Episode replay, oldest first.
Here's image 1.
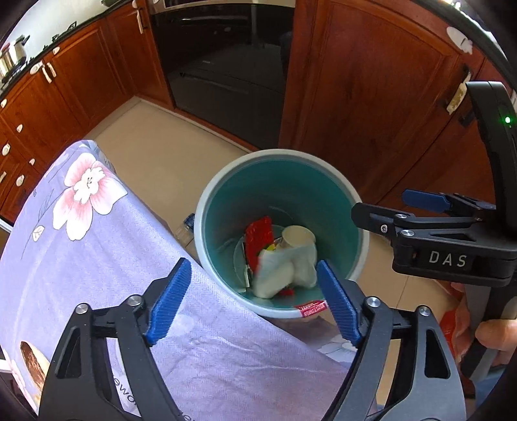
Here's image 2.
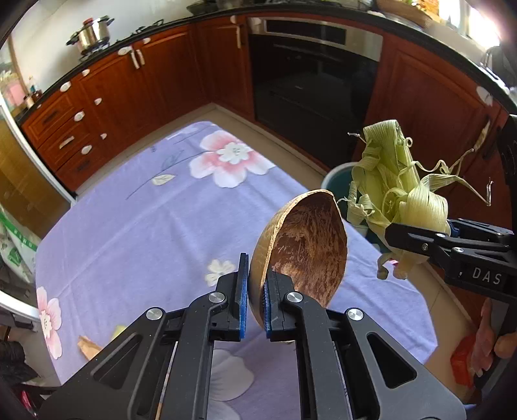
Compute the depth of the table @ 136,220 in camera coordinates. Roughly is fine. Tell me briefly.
0.29m or so.
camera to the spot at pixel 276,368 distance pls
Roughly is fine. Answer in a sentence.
The camera is 0.17m from the spot at pixel 276,368.
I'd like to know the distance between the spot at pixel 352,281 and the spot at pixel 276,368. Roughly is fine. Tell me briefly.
About 0.14m apart.
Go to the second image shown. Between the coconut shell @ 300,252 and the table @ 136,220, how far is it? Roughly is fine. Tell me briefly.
Best guess: 0.27m.
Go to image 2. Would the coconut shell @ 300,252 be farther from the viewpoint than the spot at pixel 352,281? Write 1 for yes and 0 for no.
0
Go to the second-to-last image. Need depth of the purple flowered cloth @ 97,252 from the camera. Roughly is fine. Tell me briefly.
About 0.17m.
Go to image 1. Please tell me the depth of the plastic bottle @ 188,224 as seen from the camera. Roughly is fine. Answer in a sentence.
I'd estimate 0.71m.
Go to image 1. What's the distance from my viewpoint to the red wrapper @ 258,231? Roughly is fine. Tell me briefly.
Maybe 0.44m.
